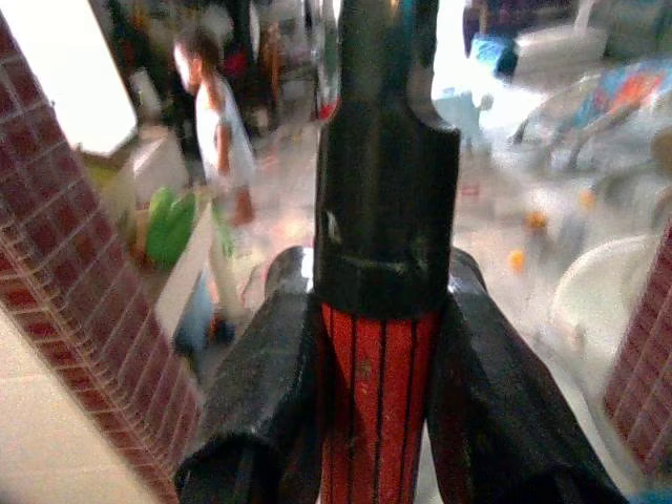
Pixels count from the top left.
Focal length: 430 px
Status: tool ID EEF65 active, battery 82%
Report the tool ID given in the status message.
EEF65
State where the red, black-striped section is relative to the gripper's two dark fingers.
The red, black-striped section is between the two dark fingers.
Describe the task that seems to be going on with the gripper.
Gripping a red and black cylindrical object.
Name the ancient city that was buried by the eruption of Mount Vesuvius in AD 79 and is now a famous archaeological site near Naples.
The city was Pompeii, though nearby Herculaneum was buried as well.
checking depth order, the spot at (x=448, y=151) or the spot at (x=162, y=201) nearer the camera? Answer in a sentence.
That's the spot at (x=448, y=151).
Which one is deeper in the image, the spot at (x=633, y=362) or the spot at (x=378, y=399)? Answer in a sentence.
I'd go with the spot at (x=633, y=362).
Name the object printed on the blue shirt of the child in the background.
The child's clothing looks white, not blue.
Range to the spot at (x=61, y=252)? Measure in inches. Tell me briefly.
Depth: 20.1 in.
